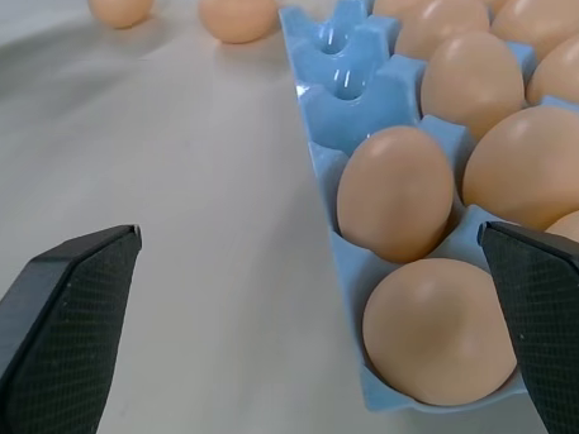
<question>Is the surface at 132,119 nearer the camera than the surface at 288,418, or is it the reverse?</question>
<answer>The surface at 288,418</answer>
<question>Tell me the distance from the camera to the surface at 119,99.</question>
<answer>294mm</answer>
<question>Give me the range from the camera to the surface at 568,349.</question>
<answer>73mm</answer>
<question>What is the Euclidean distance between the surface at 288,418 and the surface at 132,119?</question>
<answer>190mm</answer>
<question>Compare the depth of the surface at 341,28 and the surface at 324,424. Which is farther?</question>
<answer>The surface at 341,28</answer>
